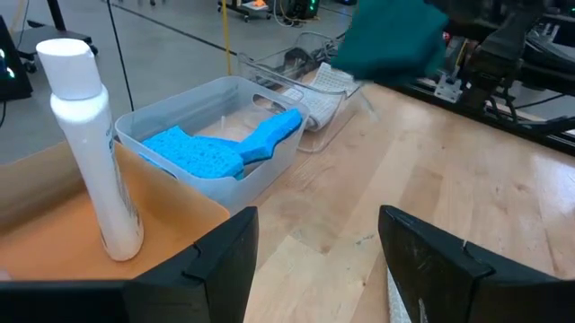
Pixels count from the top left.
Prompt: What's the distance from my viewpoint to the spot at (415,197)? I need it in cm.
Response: Approx. 40.2 cm.

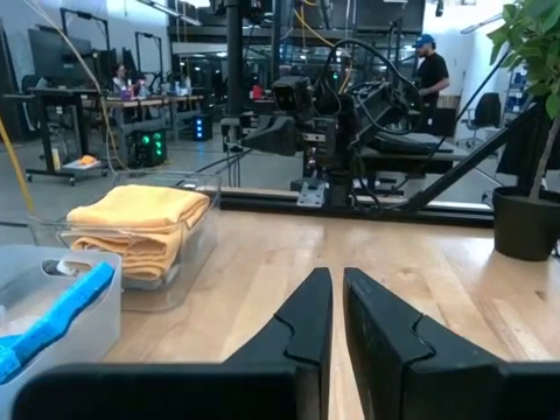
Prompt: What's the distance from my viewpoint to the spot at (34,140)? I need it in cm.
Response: Approx. 478.1 cm.

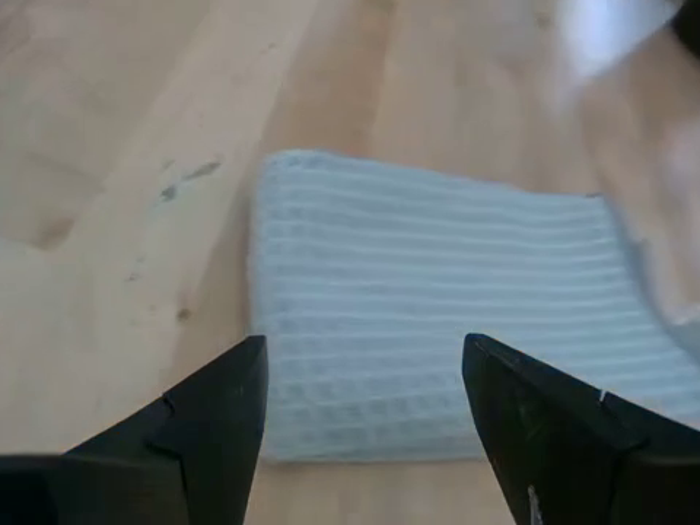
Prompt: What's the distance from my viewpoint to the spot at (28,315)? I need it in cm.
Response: Approx. 13.4 cm.

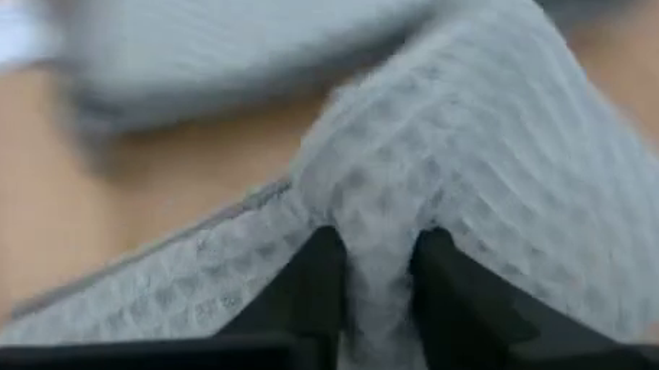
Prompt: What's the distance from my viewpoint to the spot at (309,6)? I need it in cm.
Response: Approx. 13.4 cm.

